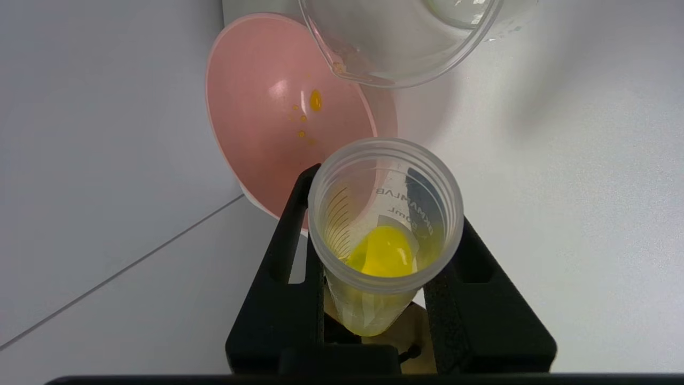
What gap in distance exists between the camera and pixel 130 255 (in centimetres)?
33.1

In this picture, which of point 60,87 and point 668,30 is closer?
point 668,30

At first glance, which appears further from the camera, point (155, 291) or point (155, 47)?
point (155, 291)

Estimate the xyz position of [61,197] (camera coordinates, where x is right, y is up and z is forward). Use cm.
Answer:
(-21.0, -0.6, 25.8)

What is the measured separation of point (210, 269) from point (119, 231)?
0.504 feet

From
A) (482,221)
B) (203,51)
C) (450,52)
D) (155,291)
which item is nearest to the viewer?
(450,52)

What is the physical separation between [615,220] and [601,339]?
0.106m

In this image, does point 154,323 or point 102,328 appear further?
point 154,323

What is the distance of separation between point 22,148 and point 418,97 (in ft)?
0.890

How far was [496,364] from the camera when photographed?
2.52 inches

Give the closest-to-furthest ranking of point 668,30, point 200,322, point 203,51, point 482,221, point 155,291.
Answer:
1. point 668,30
2. point 482,221
3. point 203,51
4. point 155,291
5. point 200,322

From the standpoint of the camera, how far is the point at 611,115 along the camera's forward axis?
189 mm

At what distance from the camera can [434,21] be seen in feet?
0.698

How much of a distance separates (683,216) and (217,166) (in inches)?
15.11

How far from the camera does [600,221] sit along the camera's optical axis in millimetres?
217

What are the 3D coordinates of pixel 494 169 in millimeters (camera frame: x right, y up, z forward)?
(110, 14, 242)

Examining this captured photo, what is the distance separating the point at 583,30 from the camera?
179 mm

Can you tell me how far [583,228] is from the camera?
8.86 inches

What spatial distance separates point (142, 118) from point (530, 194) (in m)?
0.309

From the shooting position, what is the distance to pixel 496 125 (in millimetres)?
228

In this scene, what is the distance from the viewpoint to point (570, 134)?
204 millimetres

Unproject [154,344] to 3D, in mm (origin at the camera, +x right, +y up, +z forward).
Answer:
(-219, -184, 408)

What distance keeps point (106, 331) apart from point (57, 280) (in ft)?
0.296
